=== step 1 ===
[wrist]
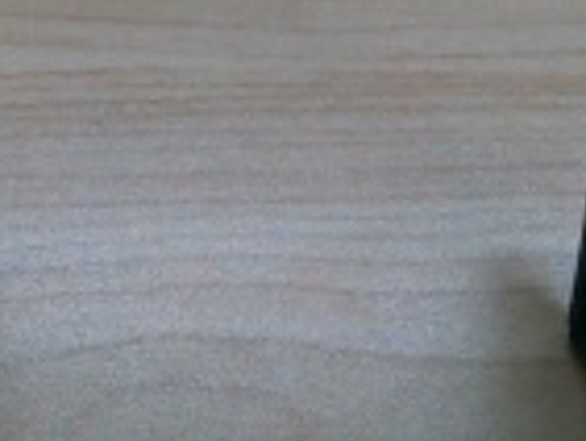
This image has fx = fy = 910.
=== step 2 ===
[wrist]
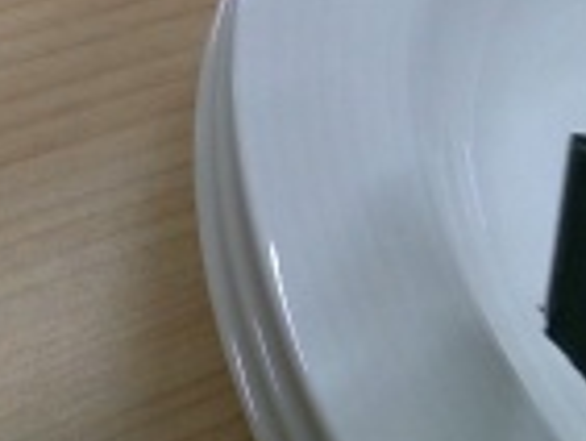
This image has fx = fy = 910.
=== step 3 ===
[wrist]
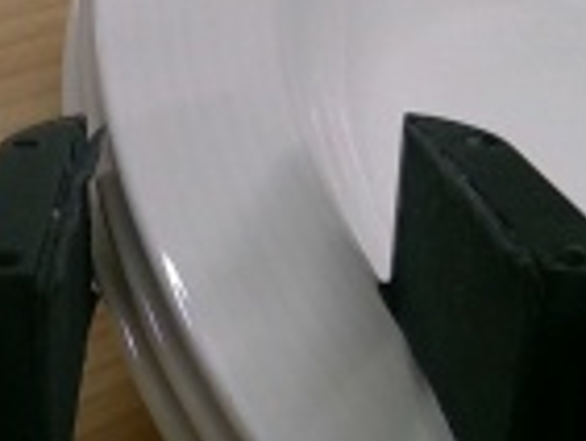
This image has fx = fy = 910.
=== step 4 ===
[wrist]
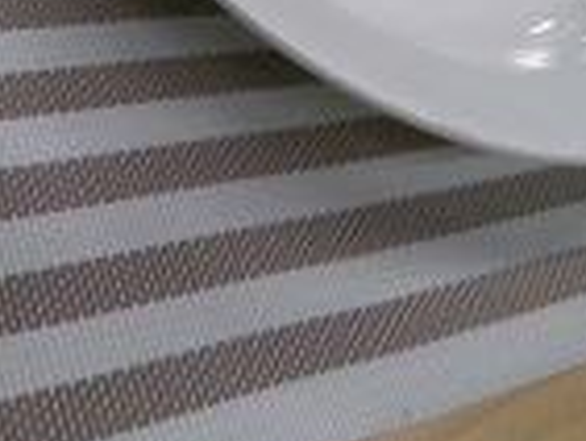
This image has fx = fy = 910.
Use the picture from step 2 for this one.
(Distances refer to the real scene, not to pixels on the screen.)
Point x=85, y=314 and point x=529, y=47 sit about 9.7cm from each other.
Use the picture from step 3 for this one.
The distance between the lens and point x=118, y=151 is 9.3cm.
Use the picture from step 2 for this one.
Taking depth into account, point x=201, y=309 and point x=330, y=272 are 4.9cm apart.
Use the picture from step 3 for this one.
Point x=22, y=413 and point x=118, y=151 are 3.1cm apart.
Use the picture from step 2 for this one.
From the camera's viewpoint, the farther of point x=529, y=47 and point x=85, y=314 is point x=529, y=47.
